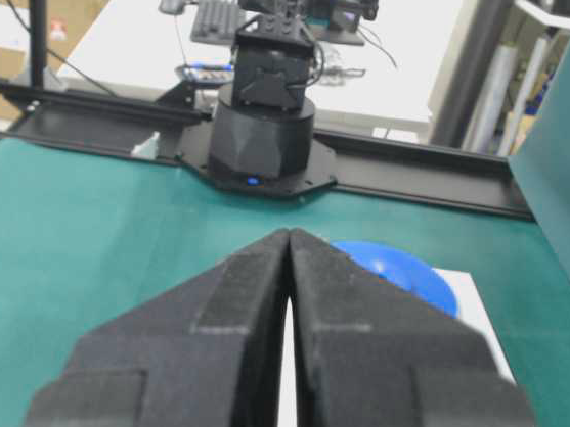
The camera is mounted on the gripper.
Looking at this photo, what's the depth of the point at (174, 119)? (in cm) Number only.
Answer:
90.6
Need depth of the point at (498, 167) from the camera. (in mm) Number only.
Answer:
910
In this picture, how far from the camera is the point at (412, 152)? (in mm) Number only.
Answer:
909
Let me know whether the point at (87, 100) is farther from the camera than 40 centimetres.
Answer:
yes
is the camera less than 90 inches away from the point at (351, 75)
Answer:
yes
